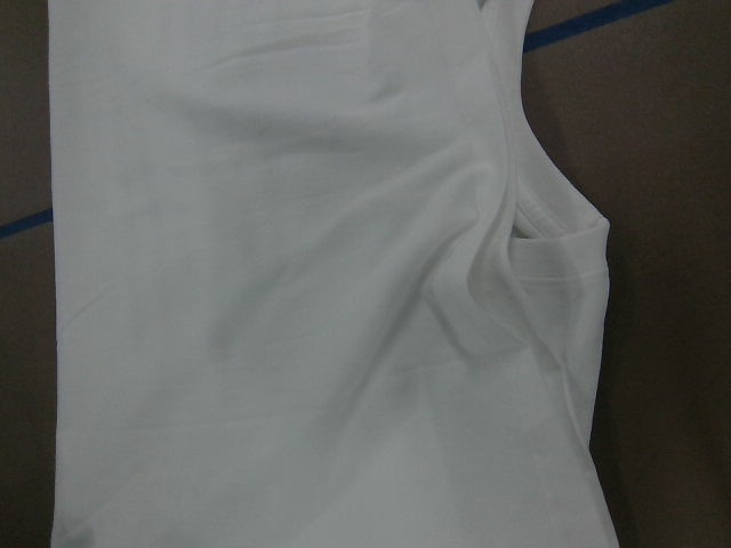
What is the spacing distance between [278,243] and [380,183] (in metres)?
0.073

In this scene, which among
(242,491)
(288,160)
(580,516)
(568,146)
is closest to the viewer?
(580,516)

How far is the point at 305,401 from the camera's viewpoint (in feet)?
0.984

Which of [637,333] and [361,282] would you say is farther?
[361,282]

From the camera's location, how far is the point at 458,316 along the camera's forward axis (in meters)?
0.279

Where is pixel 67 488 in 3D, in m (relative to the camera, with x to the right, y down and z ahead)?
(-0.193, 0.139, 0.339)

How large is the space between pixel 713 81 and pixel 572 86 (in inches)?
2.57

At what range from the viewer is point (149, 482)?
0.323 m

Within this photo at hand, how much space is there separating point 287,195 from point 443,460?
177 millimetres

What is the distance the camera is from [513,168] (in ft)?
0.915

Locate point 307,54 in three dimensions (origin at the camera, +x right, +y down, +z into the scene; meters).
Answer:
(-0.038, -0.139, 0.337)

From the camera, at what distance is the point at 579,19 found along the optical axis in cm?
28.6

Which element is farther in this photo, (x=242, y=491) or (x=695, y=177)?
(x=242, y=491)

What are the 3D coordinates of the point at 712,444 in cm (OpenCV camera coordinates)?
(15.8, 7.9, 24.0)

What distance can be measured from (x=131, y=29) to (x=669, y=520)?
0.456 metres

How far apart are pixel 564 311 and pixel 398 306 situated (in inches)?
3.39

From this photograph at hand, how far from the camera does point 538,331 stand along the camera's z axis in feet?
0.873

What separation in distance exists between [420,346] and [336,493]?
9.3cm

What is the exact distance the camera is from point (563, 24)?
0.947ft

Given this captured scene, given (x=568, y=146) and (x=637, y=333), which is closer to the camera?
(x=637, y=333)

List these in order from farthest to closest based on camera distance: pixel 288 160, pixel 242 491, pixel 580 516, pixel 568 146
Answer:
pixel 288 160 → pixel 242 491 → pixel 568 146 → pixel 580 516

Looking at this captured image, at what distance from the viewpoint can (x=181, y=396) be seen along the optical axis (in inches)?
12.91

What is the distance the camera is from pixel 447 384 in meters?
0.280
